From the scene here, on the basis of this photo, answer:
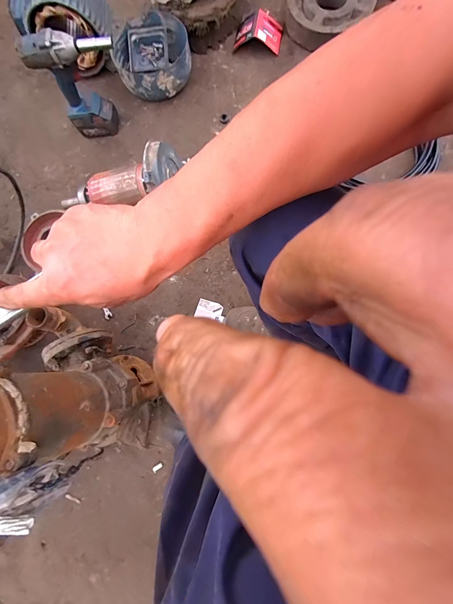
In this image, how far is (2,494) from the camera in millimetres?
257

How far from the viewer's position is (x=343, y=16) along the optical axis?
788 millimetres

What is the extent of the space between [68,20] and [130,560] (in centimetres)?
135.0

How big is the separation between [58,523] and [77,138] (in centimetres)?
102.4

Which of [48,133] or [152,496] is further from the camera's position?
[48,133]

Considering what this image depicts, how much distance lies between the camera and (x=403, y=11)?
152 mm

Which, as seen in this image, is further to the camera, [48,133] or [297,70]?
[48,133]

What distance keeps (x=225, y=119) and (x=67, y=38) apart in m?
0.401

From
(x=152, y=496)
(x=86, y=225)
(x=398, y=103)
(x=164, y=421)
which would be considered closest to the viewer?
(x=398, y=103)

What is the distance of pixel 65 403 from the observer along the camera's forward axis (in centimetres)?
38.5

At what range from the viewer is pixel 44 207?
805 mm

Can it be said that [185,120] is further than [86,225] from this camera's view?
Yes

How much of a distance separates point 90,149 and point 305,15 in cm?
73.2

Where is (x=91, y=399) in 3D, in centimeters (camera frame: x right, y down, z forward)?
(-22.0, 15.9, 44.8)

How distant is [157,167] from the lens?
23.83 inches

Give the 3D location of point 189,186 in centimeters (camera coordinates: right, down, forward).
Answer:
(-2.6, -8.3, 19.6)

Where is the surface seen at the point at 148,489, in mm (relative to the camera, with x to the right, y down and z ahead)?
(-183, 438, 641)

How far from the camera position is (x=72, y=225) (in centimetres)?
21.7

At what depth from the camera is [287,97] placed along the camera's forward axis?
6.95 inches

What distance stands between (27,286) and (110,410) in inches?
13.41

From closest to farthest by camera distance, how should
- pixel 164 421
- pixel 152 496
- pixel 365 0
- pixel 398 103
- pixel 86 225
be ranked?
pixel 398 103
pixel 86 225
pixel 164 421
pixel 152 496
pixel 365 0

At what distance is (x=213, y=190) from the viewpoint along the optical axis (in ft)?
0.631

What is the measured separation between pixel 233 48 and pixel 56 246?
986mm
